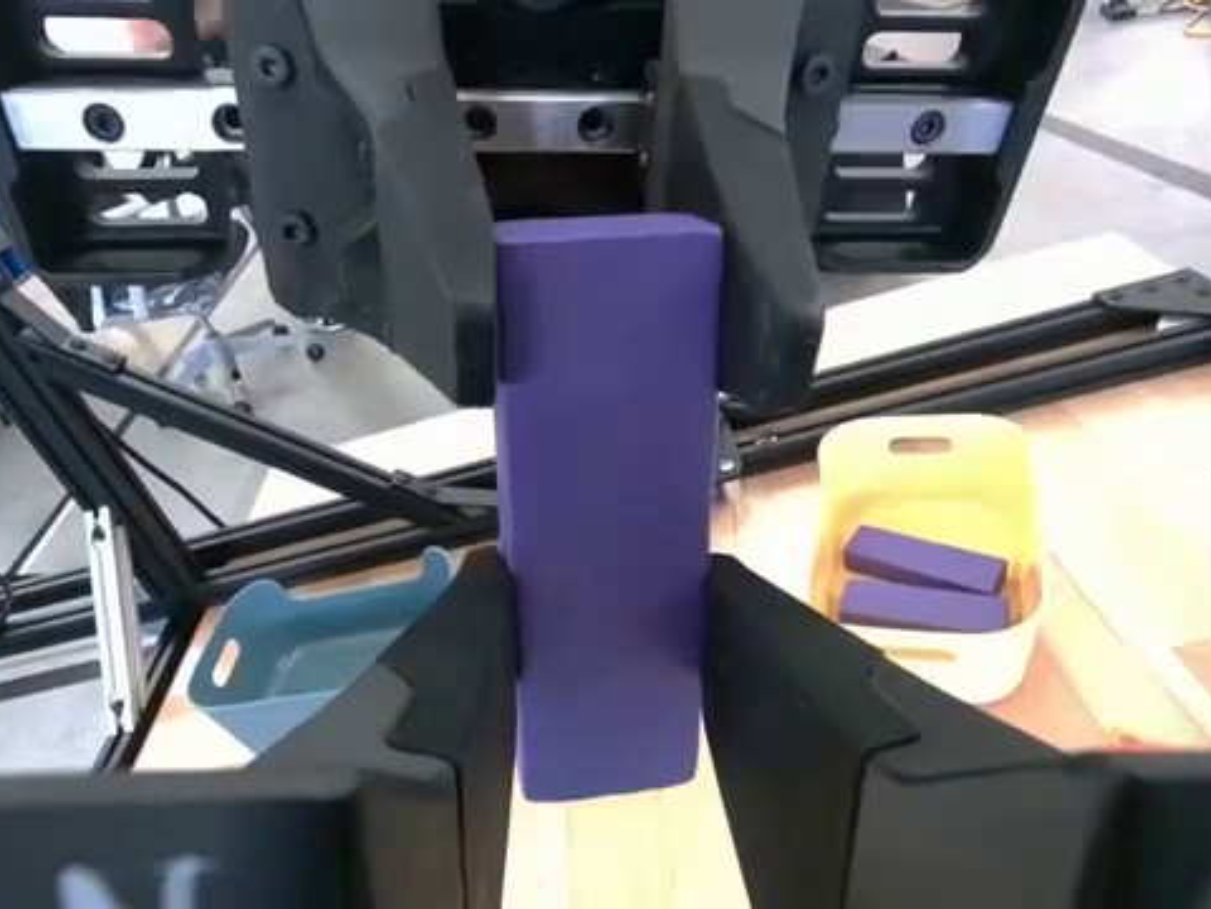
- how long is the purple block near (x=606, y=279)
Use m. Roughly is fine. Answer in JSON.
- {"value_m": 0.07}
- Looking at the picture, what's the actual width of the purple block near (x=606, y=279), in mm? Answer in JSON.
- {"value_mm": 24}
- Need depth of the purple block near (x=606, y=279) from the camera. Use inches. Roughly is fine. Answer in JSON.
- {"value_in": 3}
